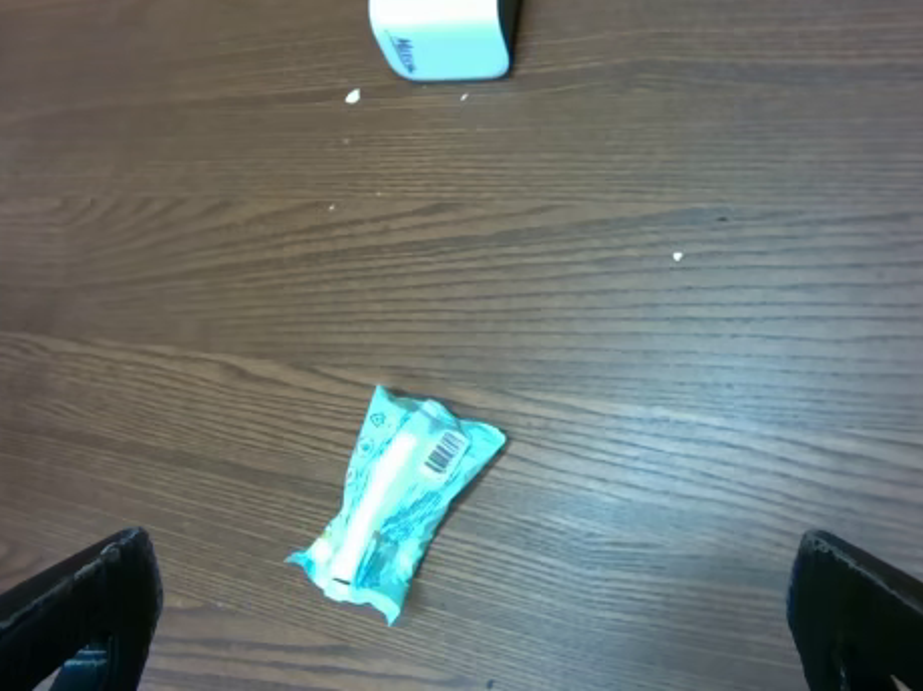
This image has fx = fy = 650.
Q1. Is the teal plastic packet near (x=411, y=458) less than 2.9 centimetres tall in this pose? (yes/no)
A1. No.

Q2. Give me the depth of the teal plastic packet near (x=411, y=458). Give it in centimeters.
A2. 36.2

